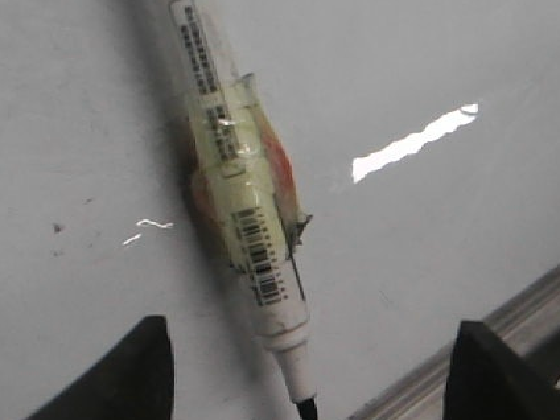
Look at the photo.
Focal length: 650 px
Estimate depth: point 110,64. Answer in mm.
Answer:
158
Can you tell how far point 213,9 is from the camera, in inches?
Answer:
6.3
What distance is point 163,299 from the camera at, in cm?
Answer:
16.1
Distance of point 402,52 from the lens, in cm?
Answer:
20.1
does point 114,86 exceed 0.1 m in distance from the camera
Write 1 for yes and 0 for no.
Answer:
1
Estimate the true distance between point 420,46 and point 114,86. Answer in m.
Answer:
0.099
